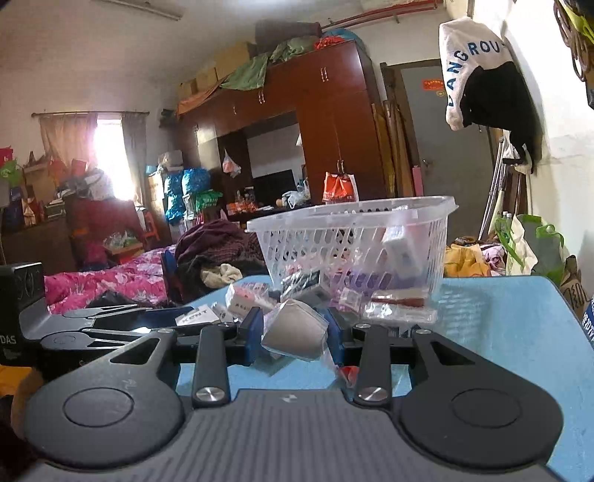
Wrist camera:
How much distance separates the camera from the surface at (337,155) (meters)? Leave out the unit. 2.49
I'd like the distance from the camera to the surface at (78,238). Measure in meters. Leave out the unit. 2.32
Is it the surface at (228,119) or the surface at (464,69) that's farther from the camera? surface at (228,119)
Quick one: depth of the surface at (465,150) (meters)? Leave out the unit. 2.13
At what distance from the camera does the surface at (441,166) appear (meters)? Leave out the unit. 2.29
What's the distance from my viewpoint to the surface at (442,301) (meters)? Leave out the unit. 0.31
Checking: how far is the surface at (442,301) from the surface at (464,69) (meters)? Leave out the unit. 1.15
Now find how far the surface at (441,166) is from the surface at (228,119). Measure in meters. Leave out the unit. 2.45
